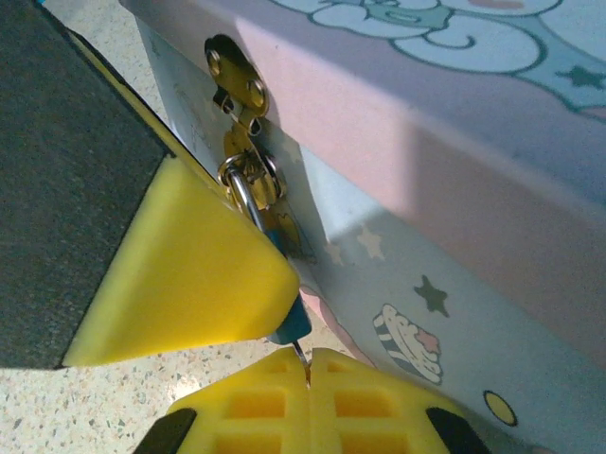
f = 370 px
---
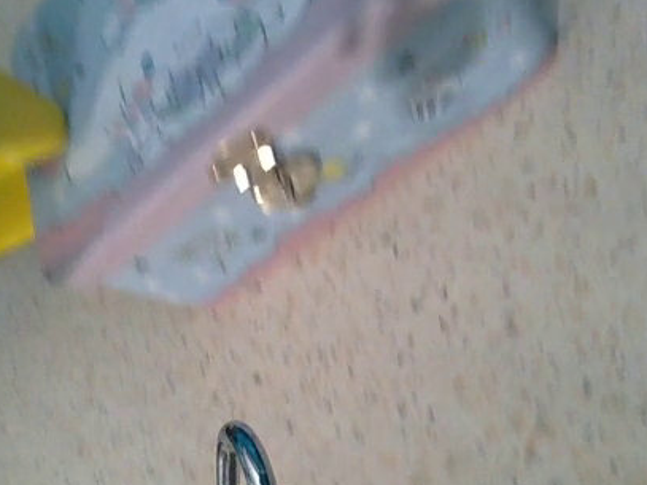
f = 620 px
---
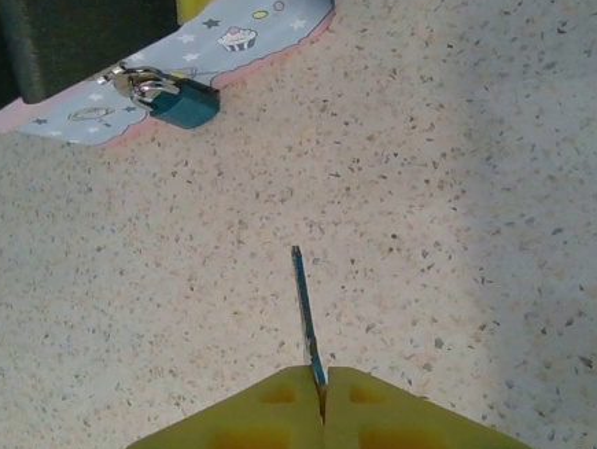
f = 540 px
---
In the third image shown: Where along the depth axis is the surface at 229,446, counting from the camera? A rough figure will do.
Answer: Maybe 3 inches.
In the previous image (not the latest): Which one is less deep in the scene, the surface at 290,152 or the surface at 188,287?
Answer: Going with the surface at 290,152.
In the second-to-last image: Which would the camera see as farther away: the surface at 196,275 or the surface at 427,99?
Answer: The surface at 196,275 lies farther out.
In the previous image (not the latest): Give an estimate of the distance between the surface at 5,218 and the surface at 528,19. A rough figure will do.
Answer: Just about 9 inches.
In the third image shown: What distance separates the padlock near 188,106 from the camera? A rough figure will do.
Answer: Roughly 10 inches.
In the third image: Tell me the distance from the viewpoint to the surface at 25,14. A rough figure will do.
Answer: 4 inches or so.
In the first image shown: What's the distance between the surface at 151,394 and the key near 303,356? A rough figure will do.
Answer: It comes to 5 inches.
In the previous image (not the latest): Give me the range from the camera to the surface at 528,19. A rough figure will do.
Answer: Somewhere near 7 inches.
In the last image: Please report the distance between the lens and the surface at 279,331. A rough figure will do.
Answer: Roughly 10 inches.
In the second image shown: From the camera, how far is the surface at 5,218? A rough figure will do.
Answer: It's roughly 11 inches from the lens.
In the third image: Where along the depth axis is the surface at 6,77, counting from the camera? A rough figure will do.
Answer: It's about 4 inches away.
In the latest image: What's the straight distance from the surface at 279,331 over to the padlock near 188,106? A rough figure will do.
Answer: I'd say 4 inches.
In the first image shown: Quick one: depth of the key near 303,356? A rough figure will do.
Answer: Depth: 3 inches.
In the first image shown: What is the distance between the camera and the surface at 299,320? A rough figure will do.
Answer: 3 inches.
